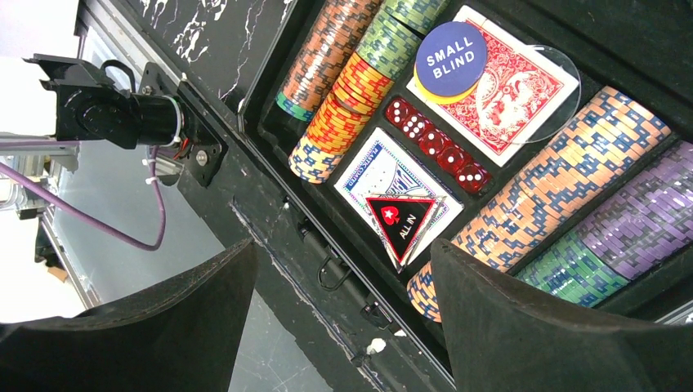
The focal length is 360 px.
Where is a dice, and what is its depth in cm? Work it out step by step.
Pixel: (453, 158)
Opposite edges: (443, 169), (462, 150)
Size in pixels = √((462 − 443)² + (169 − 150)²) = 27 px
True size ≈ 1.8 cm
Depth = focal length × true size / size in pixels = 360 × 1.8 / 27 = 24.0 cm
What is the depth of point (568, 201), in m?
0.198
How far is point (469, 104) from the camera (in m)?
0.237
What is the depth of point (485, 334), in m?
0.090
